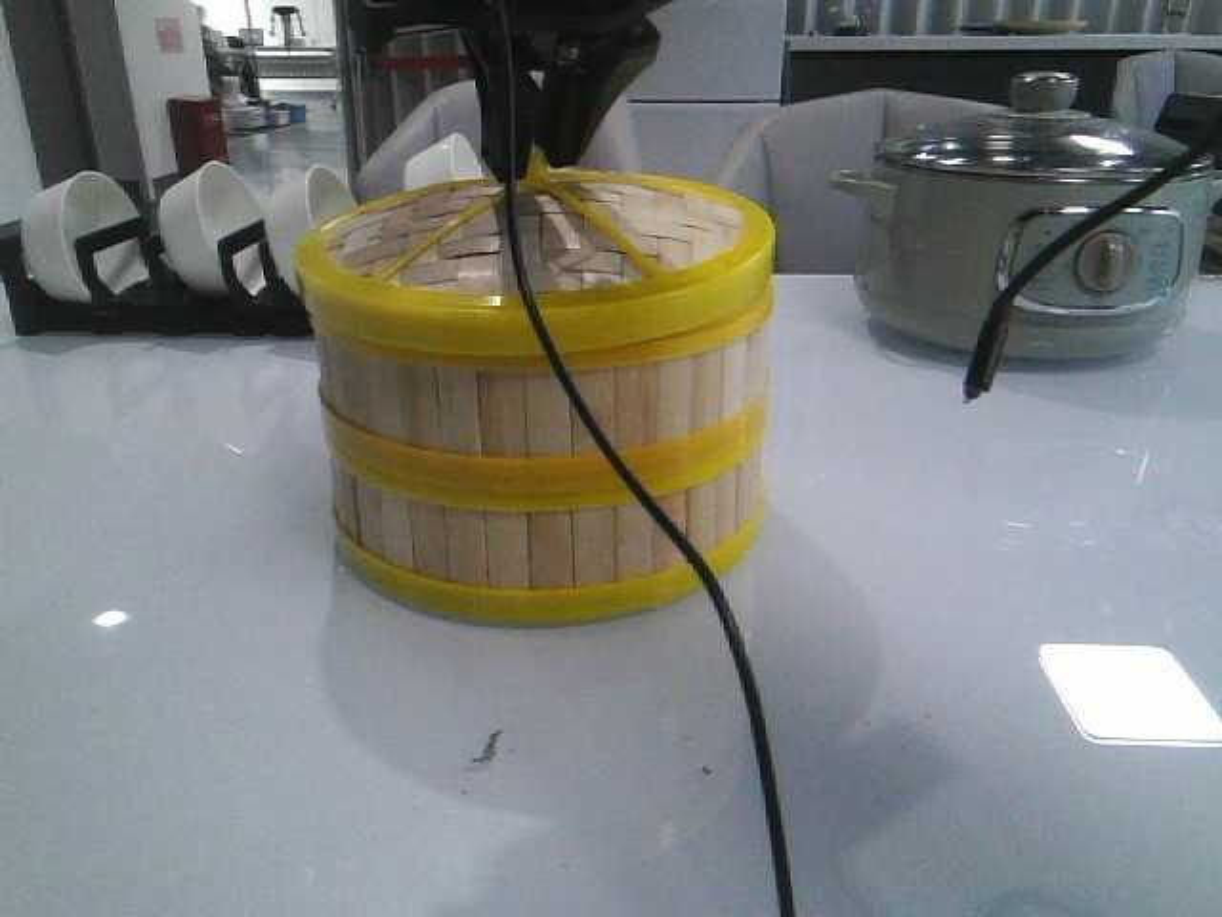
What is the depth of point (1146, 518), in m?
0.49
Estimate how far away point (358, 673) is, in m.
0.38
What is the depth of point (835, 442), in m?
0.58
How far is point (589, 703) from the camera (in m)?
0.36
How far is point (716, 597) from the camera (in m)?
0.43
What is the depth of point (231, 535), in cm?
47.8
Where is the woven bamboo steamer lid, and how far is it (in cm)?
(627, 266), 37.3 cm
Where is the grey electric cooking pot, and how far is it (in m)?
(955, 211), 0.659 m
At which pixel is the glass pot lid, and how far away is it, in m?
(1045, 130), 0.698 m
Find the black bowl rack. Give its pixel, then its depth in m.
(132, 289), 0.846 m
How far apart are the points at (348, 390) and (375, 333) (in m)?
0.04
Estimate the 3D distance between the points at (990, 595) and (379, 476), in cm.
27.6
